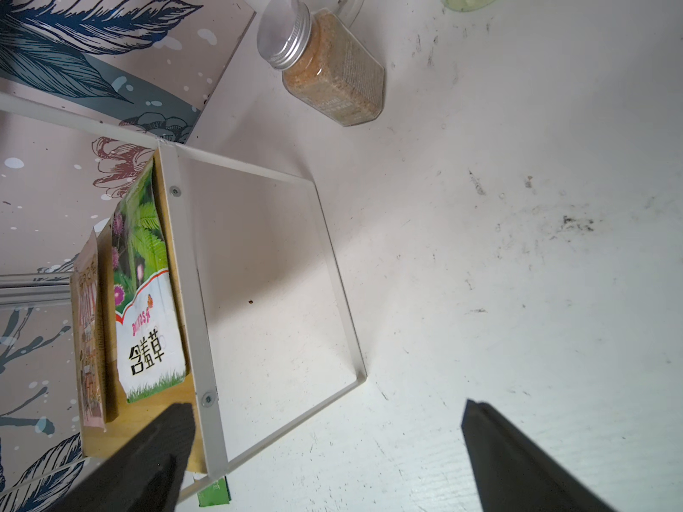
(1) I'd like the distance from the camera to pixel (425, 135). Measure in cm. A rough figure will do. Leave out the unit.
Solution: 25
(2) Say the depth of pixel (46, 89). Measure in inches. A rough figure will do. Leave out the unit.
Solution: 16
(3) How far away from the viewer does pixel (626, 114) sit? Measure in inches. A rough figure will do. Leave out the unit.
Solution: 7
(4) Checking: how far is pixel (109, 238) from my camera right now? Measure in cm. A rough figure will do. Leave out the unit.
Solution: 24
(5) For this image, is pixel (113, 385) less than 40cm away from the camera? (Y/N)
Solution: Y
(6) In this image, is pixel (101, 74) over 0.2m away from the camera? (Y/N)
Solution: Y
